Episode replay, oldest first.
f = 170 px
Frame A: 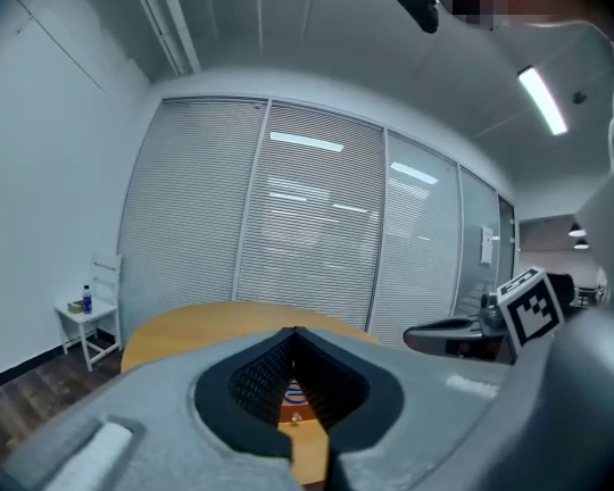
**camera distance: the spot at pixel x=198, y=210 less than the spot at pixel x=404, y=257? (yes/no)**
yes

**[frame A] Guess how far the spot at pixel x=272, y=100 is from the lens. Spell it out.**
one hundred twenty-six centimetres

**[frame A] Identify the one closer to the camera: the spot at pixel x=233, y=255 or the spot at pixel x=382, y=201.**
the spot at pixel x=233, y=255

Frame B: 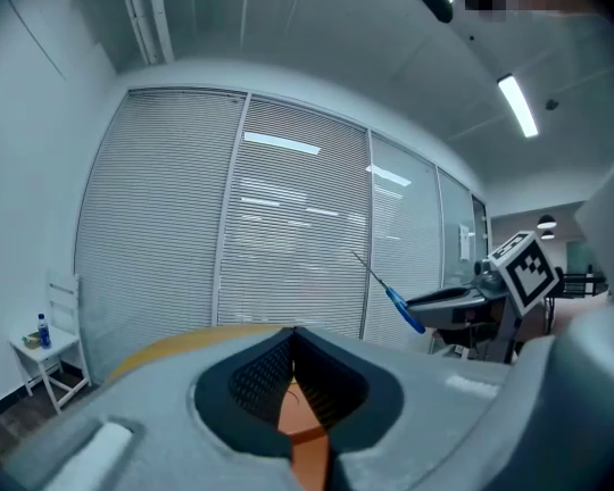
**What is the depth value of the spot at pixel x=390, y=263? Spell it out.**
one hundred forty-six centimetres

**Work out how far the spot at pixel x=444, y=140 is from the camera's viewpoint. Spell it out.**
two hundred five centimetres

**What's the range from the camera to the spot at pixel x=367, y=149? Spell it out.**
one hundred forty-five centimetres

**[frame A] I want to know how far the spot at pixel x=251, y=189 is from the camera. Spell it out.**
one hundred twenty-two centimetres

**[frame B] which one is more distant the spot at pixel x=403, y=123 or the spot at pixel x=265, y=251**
the spot at pixel x=403, y=123

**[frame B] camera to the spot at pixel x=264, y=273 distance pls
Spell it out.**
one hundred eight centimetres

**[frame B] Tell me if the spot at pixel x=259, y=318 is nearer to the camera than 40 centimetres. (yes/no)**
no

